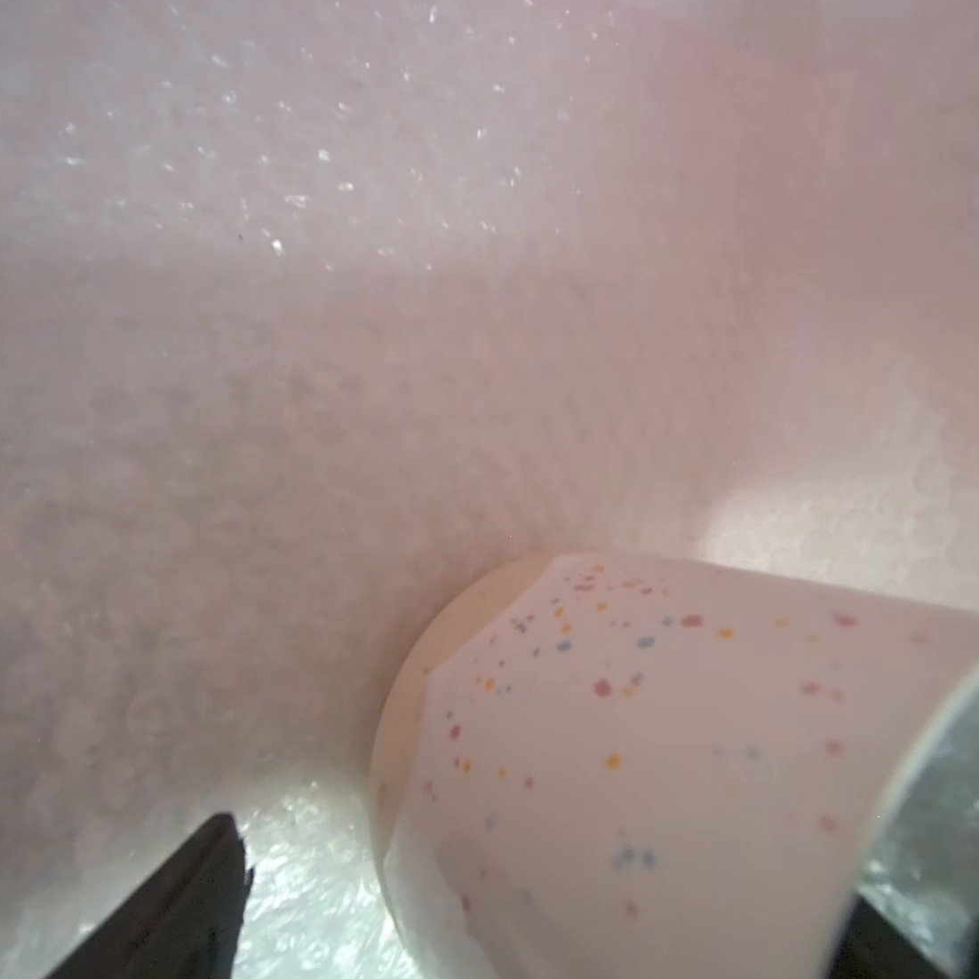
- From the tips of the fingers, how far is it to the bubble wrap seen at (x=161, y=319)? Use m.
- 0.10 meters
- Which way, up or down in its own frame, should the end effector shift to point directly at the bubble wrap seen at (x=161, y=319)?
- up
